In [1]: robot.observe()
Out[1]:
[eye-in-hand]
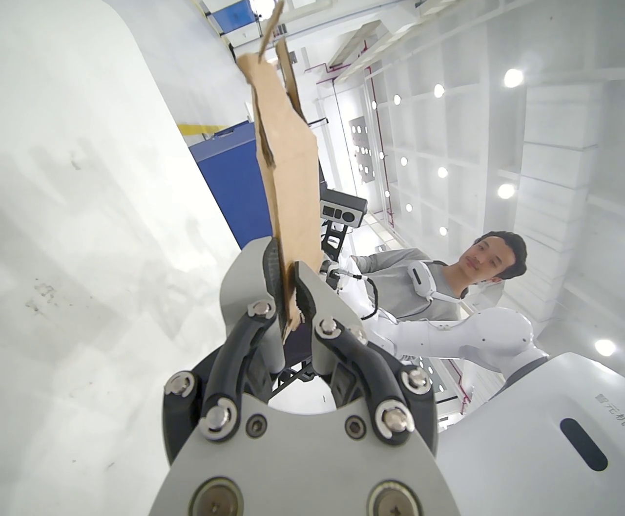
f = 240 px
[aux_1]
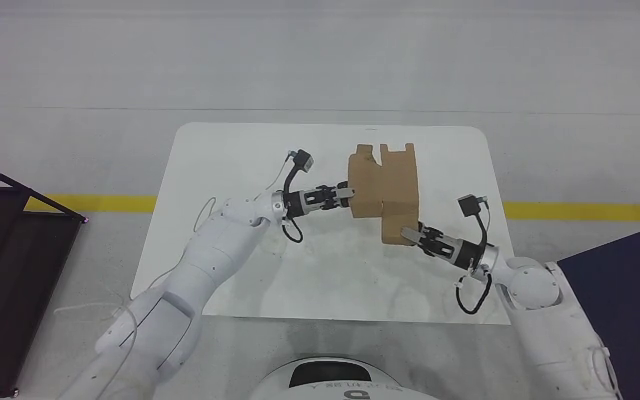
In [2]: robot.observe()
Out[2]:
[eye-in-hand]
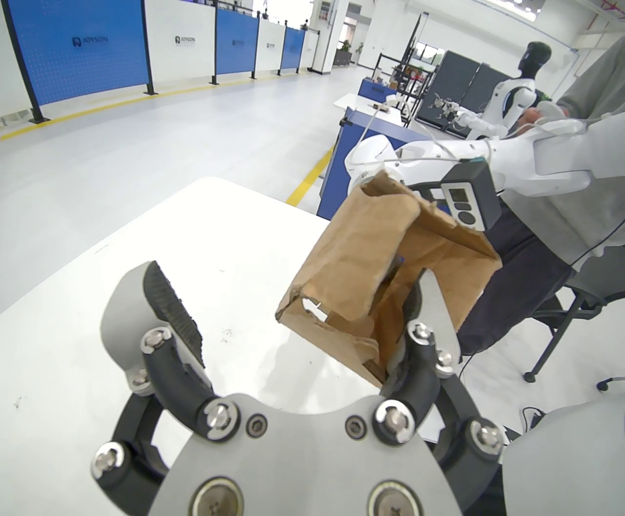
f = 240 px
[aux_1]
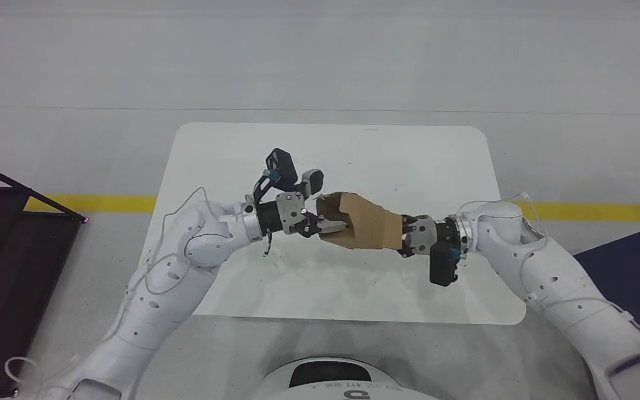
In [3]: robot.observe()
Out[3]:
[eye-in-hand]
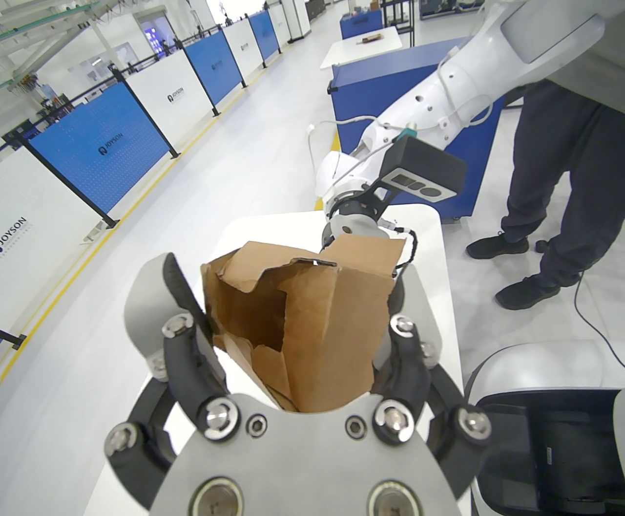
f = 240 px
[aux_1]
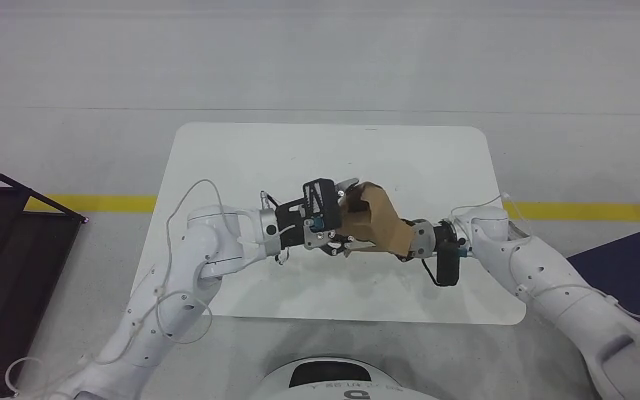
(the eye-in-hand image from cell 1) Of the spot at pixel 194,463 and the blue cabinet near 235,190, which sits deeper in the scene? the blue cabinet near 235,190
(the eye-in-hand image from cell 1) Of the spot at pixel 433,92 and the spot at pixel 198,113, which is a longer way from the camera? the spot at pixel 433,92
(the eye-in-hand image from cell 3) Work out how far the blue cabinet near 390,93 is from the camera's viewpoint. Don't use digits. eighty-three centimetres
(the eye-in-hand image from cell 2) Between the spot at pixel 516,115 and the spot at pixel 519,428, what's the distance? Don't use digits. two hundred ten centimetres
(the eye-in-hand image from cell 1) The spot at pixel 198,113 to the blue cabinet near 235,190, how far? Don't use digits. two hundred nine centimetres
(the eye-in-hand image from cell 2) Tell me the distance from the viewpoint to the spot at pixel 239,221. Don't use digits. fifty-six centimetres
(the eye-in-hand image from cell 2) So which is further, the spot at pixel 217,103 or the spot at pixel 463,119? the spot at pixel 217,103
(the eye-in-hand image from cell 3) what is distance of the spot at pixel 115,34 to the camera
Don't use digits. three hundred eighty-seven centimetres
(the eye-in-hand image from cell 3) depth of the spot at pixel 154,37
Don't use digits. four hundred thirty-five centimetres
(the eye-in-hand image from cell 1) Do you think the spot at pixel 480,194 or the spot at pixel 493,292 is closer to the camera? the spot at pixel 480,194
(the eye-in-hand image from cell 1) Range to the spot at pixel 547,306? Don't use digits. four hundred twenty-eight centimetres
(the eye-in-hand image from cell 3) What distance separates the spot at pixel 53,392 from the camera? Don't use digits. one hundred thirty-seven centimetres
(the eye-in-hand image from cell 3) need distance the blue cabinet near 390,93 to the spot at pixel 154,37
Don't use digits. six hundred twenty-nine centimetres
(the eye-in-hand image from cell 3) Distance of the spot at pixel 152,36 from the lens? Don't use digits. four hundred thirty-three centimetres
